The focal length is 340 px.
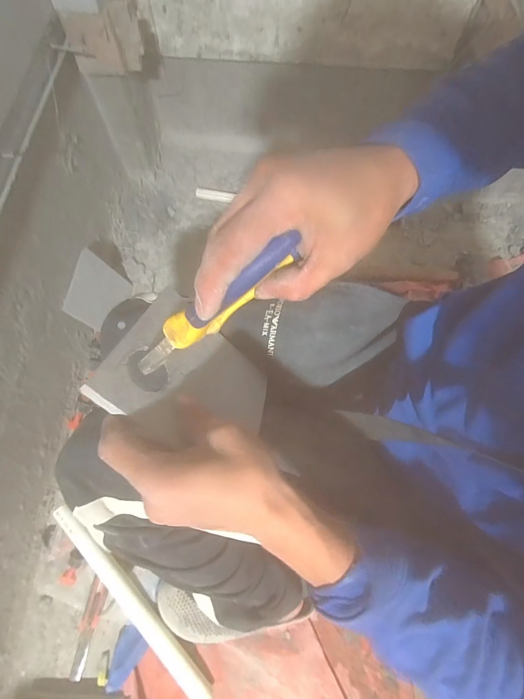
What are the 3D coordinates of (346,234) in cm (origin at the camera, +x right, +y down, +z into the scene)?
(4.6, -6.2, 18.6)

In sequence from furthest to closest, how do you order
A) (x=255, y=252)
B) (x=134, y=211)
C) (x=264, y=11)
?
(x=134, y=211)
(x=264, y=11)
(x=255, y=252)

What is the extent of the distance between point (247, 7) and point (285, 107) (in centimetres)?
23.8

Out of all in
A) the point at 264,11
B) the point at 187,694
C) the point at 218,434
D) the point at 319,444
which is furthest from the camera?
the point at 264,11

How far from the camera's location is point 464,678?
206 millimetres

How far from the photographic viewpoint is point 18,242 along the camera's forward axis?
54.0 centimetres

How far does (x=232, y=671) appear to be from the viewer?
58.6cm

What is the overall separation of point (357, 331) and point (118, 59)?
713 millimetres

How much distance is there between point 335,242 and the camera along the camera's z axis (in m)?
0.190

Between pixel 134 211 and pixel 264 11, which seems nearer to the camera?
pixel 264 11

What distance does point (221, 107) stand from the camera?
3.043ft

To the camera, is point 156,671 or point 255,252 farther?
point 156,671

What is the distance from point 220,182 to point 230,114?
0.184 m

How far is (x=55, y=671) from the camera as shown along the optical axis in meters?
0.585

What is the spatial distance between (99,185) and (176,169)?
0.899ft

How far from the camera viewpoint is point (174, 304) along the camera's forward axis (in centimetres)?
32.4

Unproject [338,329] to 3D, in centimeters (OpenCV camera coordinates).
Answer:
(8.3, -2.1, 37.3)

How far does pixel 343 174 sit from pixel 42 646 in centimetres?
84.7

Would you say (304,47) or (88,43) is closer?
(88,43)

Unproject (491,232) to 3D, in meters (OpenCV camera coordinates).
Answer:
(0.602, -0.307, 0.902)

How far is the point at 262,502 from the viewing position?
8.46 inches

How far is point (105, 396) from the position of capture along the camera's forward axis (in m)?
0.228

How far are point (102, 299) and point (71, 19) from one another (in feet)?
1.597
